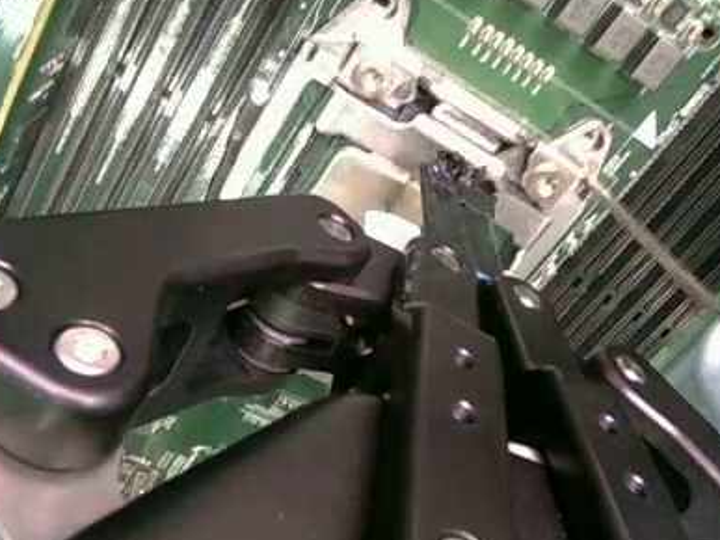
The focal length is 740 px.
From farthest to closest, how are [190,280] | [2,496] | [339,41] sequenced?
1. [339,41]
2. [190,280]
3. [2,496]

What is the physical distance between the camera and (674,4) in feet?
0.488

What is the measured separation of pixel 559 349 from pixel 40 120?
11.7 cm

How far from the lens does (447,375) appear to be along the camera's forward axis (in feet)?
0.291

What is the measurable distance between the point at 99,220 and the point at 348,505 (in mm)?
44

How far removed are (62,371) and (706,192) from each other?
0.500ft

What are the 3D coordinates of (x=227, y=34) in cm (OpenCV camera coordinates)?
(-2.7, -4.8, 15.0)

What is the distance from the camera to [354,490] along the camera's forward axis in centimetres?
7.6

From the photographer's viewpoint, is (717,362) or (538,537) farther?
(717,362)

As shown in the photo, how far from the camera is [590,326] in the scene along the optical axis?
0.626ft

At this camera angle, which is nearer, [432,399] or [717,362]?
[432,399]

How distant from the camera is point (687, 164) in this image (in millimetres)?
167

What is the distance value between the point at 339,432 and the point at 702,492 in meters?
0.055

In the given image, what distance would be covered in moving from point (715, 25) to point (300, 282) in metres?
0.110

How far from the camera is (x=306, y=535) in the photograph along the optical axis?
68 millimetres

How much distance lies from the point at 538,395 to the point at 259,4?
96 millimetres

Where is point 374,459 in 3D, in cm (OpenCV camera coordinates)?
(0.2, 2.0, 8.0)

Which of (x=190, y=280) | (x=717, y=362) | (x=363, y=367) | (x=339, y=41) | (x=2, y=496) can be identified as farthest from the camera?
(x=717, y=362)

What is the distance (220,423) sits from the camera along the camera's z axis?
0.686ft

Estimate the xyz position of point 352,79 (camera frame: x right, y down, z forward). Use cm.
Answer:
(-0.1, -4.0, 15.2)

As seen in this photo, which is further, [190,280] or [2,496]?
[190,280]

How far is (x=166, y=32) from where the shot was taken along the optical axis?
0.150m

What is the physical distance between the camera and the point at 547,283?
18.4 cm
